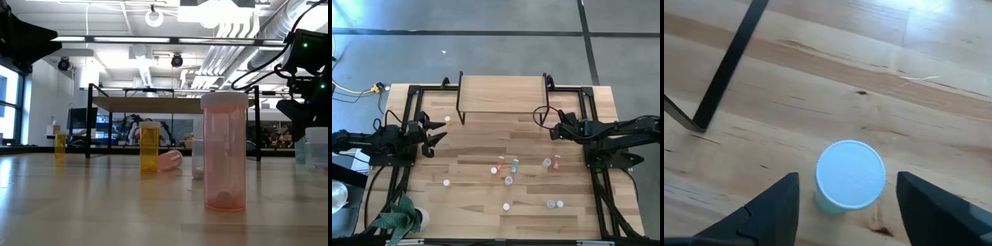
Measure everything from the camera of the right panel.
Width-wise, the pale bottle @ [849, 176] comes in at 0.026 metres.
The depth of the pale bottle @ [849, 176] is 0.098 metres.
